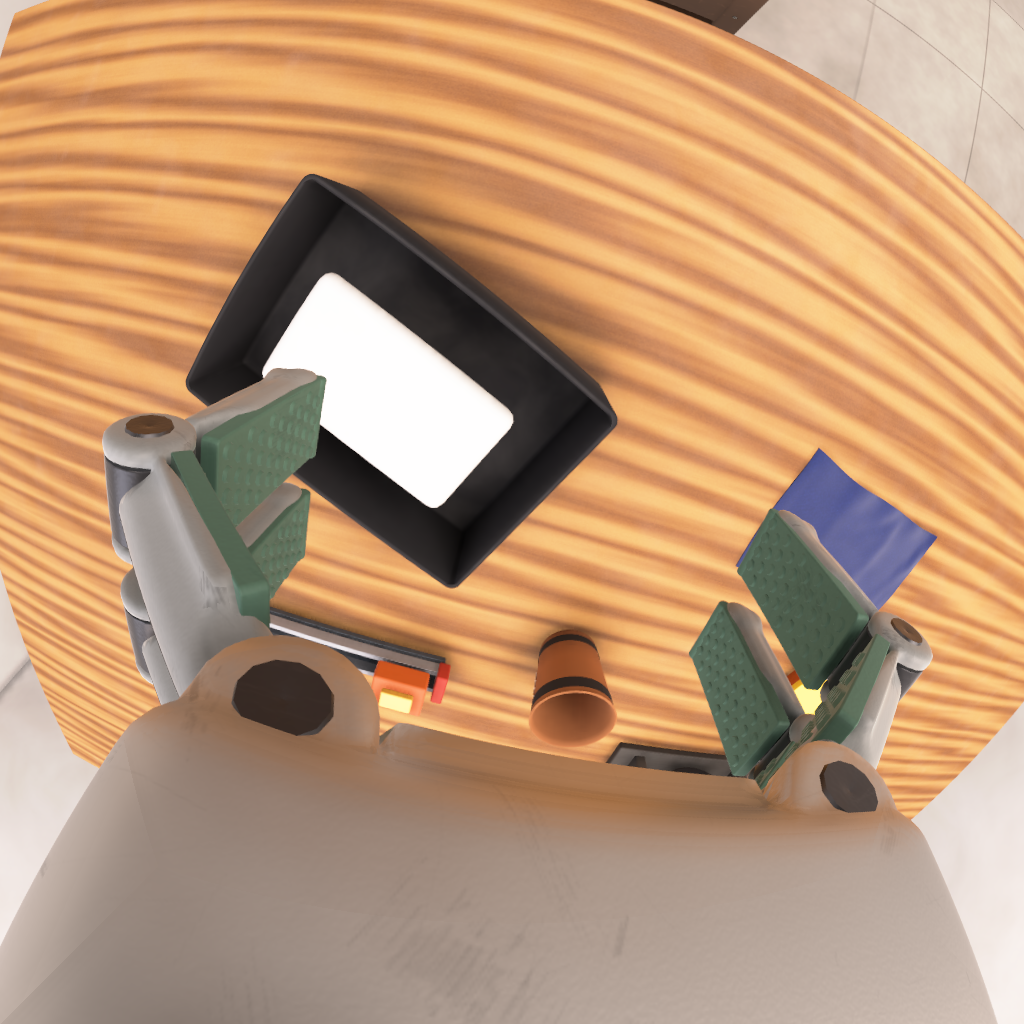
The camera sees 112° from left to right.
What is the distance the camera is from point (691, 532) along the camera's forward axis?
46.5cm

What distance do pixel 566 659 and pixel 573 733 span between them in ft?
0.251

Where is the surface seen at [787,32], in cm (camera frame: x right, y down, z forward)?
(62.9, -109.5, 71.6)

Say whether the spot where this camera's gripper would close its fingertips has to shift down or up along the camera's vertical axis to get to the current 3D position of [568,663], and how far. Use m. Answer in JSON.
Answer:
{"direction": "down", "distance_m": 0.134}

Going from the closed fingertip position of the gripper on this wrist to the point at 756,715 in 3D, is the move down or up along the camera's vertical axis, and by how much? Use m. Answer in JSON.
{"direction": "down", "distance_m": 0.041}

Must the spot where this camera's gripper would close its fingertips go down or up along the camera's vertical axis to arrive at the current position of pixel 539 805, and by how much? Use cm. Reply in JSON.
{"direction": "down", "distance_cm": 1.6}

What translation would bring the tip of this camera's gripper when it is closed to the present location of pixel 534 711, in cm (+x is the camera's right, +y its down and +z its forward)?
(1.6, 17.8, 32.8)

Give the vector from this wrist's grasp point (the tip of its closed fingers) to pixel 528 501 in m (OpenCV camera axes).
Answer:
(0.007, -0.013, 0.242)

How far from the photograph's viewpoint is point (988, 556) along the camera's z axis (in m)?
0.466

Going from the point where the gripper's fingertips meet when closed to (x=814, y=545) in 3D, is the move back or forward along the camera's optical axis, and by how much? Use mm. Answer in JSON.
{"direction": "back", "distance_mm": 23}

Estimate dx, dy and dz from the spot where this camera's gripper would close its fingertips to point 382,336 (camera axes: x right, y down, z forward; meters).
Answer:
(-0.085, -0.114, 0.178)

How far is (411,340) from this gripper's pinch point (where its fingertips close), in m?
0.223

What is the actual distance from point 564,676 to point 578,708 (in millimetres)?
71

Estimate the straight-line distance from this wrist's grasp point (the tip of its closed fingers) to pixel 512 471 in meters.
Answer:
0.313

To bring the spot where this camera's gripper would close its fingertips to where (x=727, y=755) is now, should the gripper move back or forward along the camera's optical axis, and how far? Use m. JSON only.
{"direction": "back", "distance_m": 0.019}

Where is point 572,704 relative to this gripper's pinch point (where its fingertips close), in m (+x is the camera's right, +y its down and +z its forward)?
(0.056, 0.188, 0.371)

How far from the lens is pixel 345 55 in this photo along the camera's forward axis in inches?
11.30

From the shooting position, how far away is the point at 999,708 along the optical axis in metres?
0.604

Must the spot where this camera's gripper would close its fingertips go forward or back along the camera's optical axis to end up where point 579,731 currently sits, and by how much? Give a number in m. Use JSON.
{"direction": "forward", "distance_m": 0.342}

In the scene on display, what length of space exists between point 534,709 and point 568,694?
0.085m
